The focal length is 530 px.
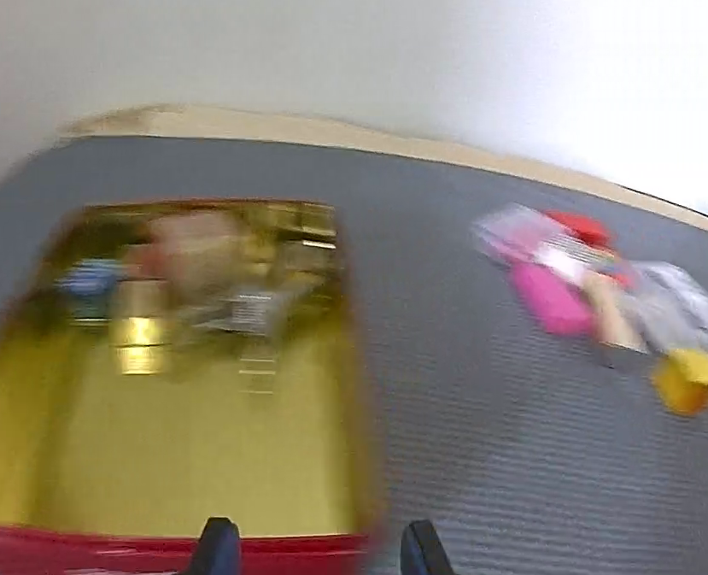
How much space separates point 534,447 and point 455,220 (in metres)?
0.23

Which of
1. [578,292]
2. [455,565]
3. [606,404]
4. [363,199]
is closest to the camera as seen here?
[455,565]

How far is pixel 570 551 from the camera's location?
0.20m

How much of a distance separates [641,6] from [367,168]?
1.230 ft

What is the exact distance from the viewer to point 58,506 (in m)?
0.20

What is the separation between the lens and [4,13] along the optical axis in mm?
513

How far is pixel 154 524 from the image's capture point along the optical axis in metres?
0.20

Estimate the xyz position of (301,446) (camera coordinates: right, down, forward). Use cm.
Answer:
(-2.5, 7.6, 24.2)

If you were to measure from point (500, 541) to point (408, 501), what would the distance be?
0.154 ft

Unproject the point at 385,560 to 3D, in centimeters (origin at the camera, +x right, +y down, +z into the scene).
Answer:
(1.5, 11.3, 19.7)

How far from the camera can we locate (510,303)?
35.0cm

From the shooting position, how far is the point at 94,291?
11.18 inches

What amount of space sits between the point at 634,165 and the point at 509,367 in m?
0.42

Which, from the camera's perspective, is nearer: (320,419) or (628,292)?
(320,419)

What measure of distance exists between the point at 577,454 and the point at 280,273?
0.661 ft

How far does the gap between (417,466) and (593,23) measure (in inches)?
20.29

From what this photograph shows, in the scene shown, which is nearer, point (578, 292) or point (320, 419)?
point (320, 419)

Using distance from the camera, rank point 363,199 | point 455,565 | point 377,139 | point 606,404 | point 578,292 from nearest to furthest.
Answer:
point 455,565
point 606,404
point 578,292
point 363,199
point 377,139

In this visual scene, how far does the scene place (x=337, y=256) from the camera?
31.3 centimetres

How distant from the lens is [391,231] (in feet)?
1.33

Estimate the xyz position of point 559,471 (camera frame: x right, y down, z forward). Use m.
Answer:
(0.108, 0.090, 0.242)

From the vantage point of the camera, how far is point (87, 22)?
53.1 centimetres
